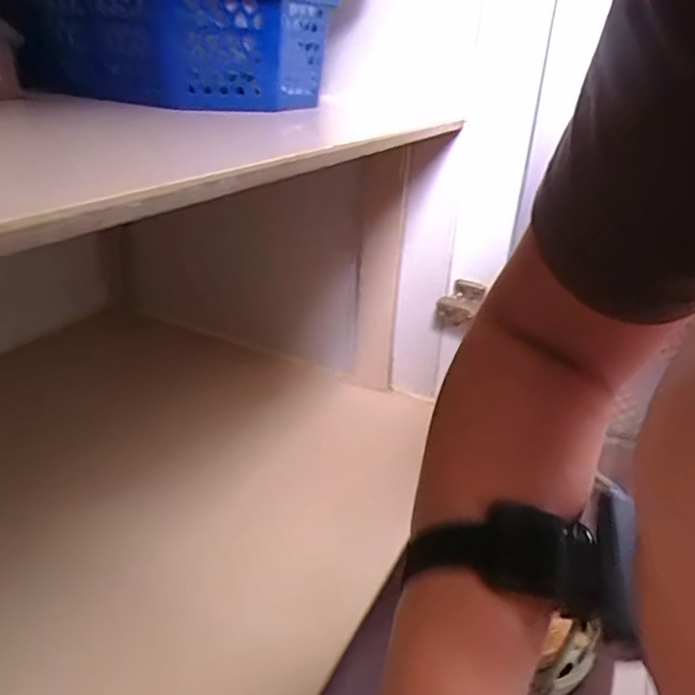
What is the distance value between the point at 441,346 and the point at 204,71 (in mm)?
323

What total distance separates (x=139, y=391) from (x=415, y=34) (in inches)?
14.19

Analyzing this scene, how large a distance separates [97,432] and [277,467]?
0.141 m

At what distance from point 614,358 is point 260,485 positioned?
0.947 feet

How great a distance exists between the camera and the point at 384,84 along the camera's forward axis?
19.30 inches

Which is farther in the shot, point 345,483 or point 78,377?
point 345,483

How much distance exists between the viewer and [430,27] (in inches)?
18.88

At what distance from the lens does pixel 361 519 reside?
44.4cm

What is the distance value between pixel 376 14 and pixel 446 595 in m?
0.420

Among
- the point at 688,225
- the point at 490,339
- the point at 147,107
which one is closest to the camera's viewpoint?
the point at 688,225

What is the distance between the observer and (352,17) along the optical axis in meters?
0.451

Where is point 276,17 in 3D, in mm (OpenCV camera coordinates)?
(-46, -215, 384)

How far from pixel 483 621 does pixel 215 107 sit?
356 mm

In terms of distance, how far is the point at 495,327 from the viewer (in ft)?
0.955

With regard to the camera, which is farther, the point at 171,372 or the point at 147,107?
the point at 171,372

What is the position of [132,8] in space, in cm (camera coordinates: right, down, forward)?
(-13.3, -20.9, 36.6)

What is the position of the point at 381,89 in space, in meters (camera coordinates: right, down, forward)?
(0.029, -0.216, 0.490)

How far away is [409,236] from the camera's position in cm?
53.4

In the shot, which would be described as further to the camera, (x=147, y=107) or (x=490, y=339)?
(x=147, y=107)

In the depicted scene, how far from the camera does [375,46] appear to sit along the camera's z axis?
462 millimetres

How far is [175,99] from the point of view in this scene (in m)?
0.389

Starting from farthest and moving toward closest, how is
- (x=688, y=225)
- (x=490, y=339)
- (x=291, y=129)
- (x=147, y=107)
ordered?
(x=291, y=129) > (x=147, y=107) > (x=490, y=339) > (x=688, y=225)

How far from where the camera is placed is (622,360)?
293mm
